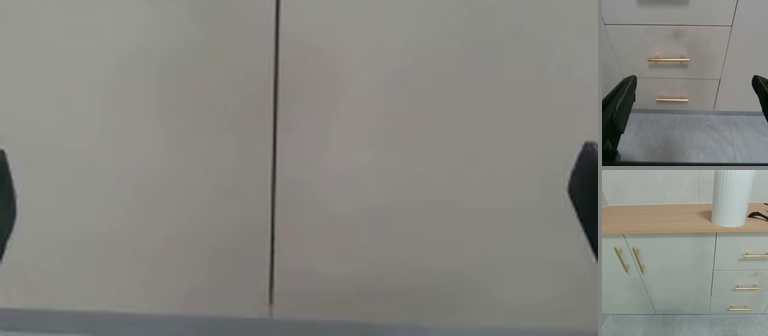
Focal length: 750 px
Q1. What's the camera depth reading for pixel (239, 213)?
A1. 27.1 inches

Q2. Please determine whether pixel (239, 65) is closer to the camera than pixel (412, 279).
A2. yes

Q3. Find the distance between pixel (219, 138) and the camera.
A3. 24.8 inches

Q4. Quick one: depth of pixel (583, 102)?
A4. 24.1 inches

